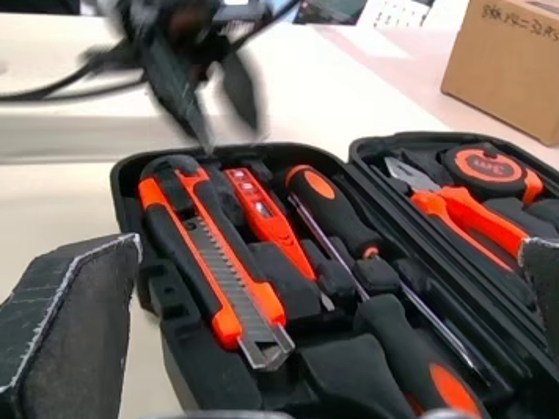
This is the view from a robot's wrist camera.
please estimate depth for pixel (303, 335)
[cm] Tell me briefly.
Pixel (303, 335) has a depth from the camera of 27.2 cm.

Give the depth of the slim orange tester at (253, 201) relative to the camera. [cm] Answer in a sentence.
From where the picture was taken, the slim orange tester at (253, 201) is about 33.3 cm away.

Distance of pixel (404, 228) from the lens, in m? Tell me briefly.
The camera is separated from pixel (404, 228) by 0.321 m.

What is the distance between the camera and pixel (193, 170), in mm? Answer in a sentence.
The estimated depth of pixel (193, 170) from the camera is 327 mm.

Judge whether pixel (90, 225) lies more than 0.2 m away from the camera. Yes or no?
Yes.

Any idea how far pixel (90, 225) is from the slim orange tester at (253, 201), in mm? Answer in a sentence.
Pixel (90, 225) and the slim orange tester at (253, 201) sit about 90 mm from each other.

